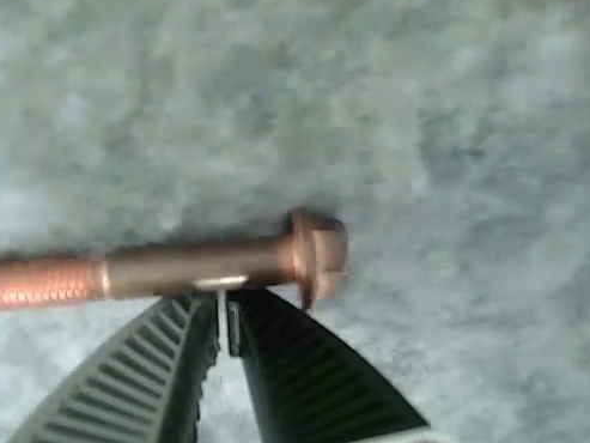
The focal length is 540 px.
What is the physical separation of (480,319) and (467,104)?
6.2 centimetres

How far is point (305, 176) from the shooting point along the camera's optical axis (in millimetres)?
104

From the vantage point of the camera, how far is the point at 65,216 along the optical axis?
3.93 inches

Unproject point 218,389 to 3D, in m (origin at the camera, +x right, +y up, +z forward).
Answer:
(-0.020, -0.045, 0.142)

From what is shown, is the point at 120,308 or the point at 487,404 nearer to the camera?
the point at 120,308

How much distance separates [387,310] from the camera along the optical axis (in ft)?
0.430

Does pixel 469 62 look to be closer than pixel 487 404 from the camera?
Yes

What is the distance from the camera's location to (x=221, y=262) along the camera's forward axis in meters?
0.108

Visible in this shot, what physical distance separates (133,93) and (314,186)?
0.038 metres

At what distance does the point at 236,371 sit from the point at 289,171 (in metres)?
0.062

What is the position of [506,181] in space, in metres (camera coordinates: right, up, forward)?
(0.044, 0.008, 0.114)

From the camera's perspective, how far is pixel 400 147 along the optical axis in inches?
4.10

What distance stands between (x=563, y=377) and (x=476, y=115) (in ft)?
0.325

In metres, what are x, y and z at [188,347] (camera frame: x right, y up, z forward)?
(-0.020, -0.024, 0.101)

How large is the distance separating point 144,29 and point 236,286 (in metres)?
0.053

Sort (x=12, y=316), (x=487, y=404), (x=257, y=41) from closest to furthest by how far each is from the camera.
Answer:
(x=257, y=41)
(x=12, y=316)
(x=487, y=404)

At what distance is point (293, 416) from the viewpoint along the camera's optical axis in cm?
8.7

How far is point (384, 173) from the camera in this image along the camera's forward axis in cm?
10.7

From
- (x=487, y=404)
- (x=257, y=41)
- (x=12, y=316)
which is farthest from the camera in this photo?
(x=487, y=404)

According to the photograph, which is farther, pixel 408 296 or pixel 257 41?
pixel 408 296

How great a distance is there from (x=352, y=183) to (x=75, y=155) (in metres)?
0.052

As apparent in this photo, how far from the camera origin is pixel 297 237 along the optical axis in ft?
0.355

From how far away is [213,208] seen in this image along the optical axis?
105 mm
